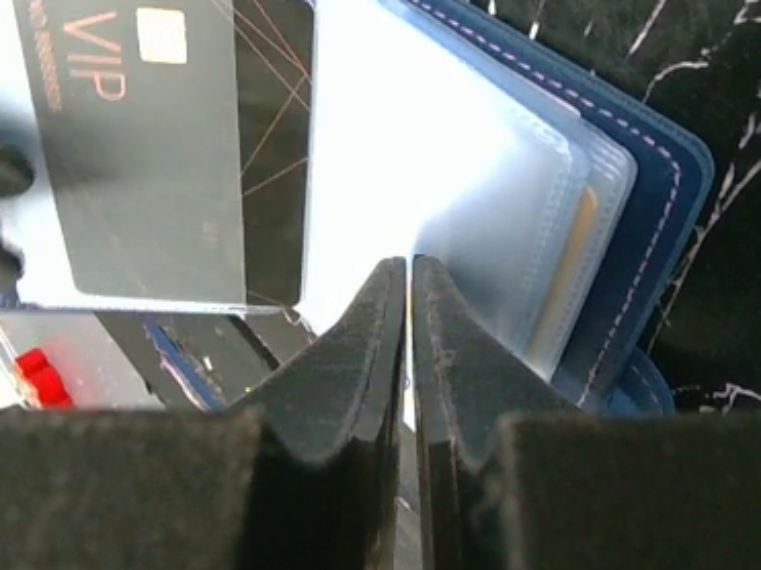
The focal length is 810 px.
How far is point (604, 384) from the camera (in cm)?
13.5
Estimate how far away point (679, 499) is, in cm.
3.2
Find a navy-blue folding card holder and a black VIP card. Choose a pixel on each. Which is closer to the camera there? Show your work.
Navy-blue folding card holder: at (655, 224), depth ≈ 11.5 cm
Black VIP card: at (173, 95), depth ≈ 15.7 cm
Compare the depths: 11.5 < 15.7
Closer: navy-blue folding card holder
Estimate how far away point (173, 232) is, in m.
0.180
